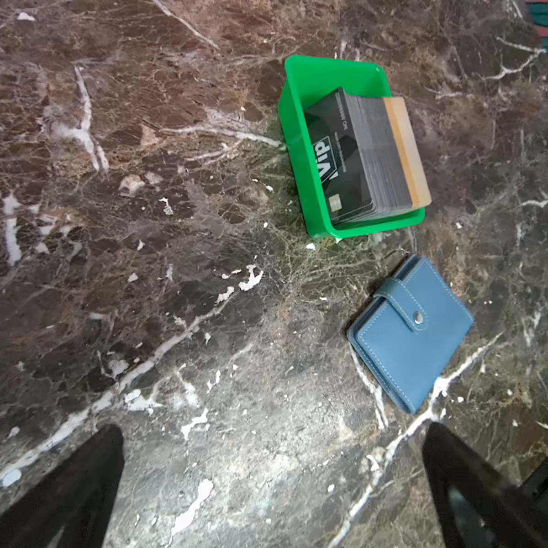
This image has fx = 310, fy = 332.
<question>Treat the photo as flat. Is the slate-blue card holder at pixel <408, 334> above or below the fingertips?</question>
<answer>Above.</answer>
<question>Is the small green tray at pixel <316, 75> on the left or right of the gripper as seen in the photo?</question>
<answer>Right.</answer>
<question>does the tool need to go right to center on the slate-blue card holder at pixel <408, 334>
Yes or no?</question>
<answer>Yes.</answer>
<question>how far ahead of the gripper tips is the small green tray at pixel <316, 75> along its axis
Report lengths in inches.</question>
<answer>Roughly 8.5 in.</answer>
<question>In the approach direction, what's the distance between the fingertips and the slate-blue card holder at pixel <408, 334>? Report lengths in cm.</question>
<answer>Roughly 13.6 cm.</answer>
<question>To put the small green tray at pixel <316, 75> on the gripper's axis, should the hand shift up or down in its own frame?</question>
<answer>Up.</answer>
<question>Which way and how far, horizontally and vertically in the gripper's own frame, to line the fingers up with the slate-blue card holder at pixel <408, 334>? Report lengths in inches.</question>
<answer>4.5 in right, 2.8 in down.</answer>
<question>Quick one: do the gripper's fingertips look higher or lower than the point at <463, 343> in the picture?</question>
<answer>Lower.</answer>
